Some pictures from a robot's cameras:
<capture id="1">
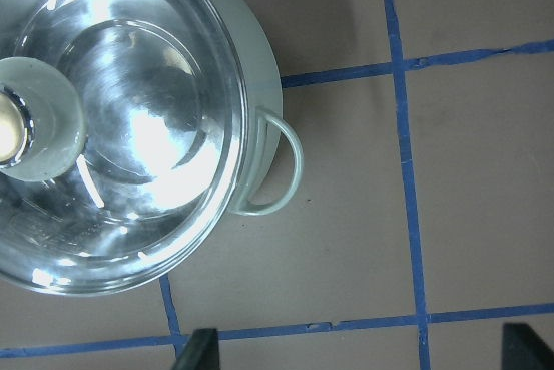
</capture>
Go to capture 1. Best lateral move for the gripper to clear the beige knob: right.
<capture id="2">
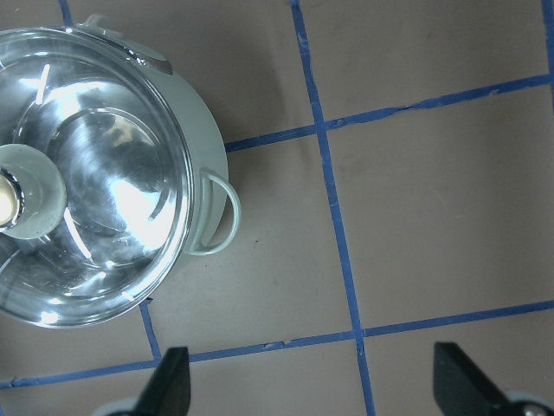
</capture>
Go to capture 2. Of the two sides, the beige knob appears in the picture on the left.
